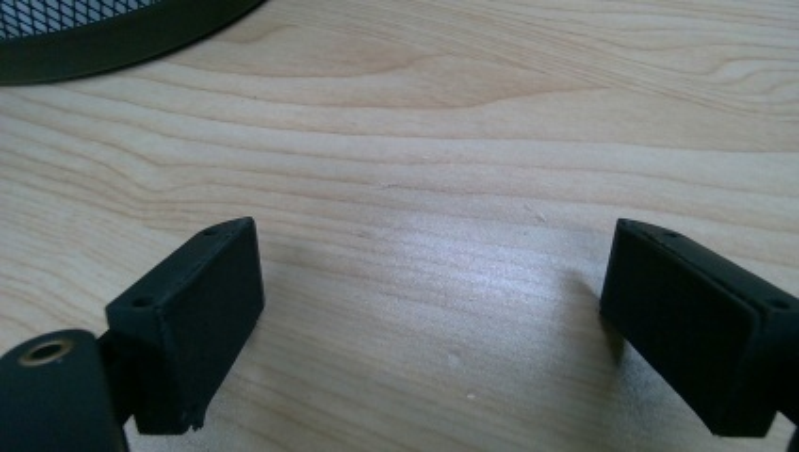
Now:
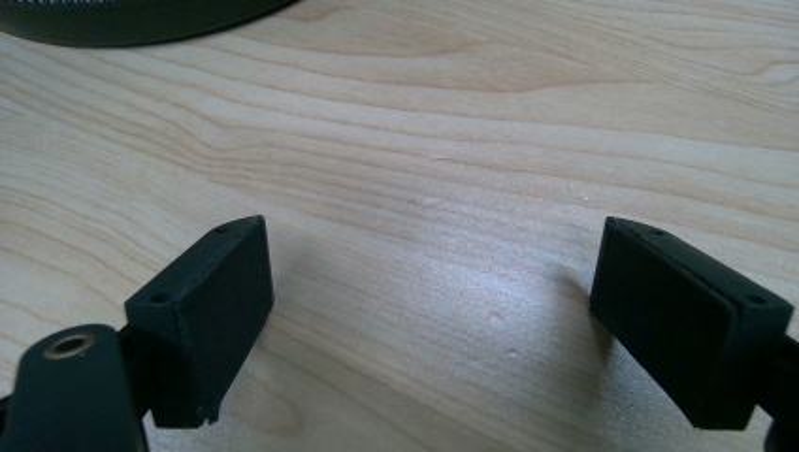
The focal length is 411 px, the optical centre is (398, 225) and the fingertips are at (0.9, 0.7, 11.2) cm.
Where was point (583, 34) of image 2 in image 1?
[534, 41]
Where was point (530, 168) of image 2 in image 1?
[485, 189]
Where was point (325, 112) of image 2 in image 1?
[268, 142]
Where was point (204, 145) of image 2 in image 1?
[139, 188]
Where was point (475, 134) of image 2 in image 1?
[427, 156]
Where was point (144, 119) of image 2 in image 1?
[72, 162]
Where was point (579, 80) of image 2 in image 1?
[533, 90]
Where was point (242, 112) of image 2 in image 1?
[179, 147]
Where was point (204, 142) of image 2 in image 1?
[139, 183]
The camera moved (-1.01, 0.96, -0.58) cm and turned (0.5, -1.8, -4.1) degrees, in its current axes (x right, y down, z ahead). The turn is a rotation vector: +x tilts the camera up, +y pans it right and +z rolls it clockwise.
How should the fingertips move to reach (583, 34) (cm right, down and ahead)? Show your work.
Match in image 1: (534, 41)
Lens distortion: small
Corrected for the turn = (534, 41) rotated by (-0.5, 1.8, 4.1) degrees = (561, 54)
Shift in x = 561 − 583 = -22 px
Pixels from centre = 561 − 398 = 163 px
Depth = (focal length × move right − pixels from centre × move ahead) / shift = (411 × (-1.01) − 163 × (-0.58)) / (-22) = (-415.11 − (-94.54)) / (-22) = -320.57 / (-22) = 14.6 cm
Right of the camera = (x − centre x) × depth / focal length = (583 − 398) × 14.6 / 411 = 6.6 cm
Down from the camera = (y − centre y) × depth / focal length = (34 − 225) × 14.6 / 411 = -6.8 cm
Offset = (right, down, depth) − fingertips = (6.6, -6.8, 14.6) − (0.9, 0.7, 11.2) = (5.7, -7.5, 3.4) cm
Is that point where the fingertips would close? no
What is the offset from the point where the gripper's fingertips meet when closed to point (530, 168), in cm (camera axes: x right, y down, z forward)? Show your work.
Match in image 1: (485, 189)
Lens distortion: small
Corrected for the turn = (485, 189) rotated by (-0.5, 1.8, 4.1) degrees = (501, 199)
Shift in y = 199 − 168 = 31 px
Pixels from centre = 199 − 225 = -26 px
Depth = (focal length × move down − pixels from centre × move ahead) / shift = (411 × 0.96 − (-26) × (-0.58)) / 31 = (394.56 − 15.08) / 31 = 379.48 / 31 = 12.2 cm
Right of the camera = (x − centre x) × depth / focal length = (530 − 398) × 12.2 / 411 = 3.9 cm
Down from the camera = (y − centre y) × depth / focal length = (168 − 225) × 12.2 / 411 = -1.7 cm
Offset = (right, down, depth) − fingertips = (3.9, -1.7, 12.2) − (0.9, 0.7, 11.2) = (3.0, -2.4, 1.0) cm
Is that point where the fingertips would close? no
